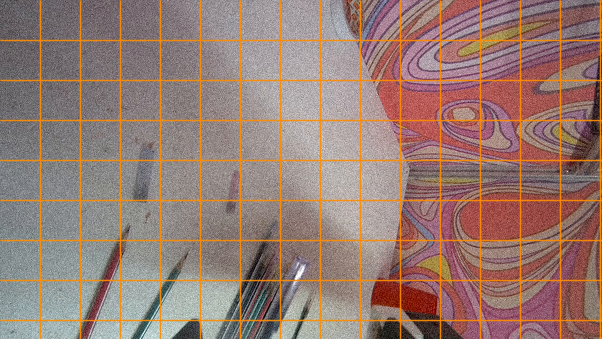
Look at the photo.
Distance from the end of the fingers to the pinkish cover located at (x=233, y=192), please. 22.0 cm
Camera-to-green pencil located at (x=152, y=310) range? 22.9 cm
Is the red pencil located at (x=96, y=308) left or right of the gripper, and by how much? Left: 16.6 cm
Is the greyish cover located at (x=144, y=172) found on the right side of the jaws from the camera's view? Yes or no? No
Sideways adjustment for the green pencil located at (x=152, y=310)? Left: 13.9 cm
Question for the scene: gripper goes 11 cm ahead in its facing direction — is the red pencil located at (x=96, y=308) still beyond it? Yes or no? No
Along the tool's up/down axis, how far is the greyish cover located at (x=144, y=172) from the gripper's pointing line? Up: 1.4 cm
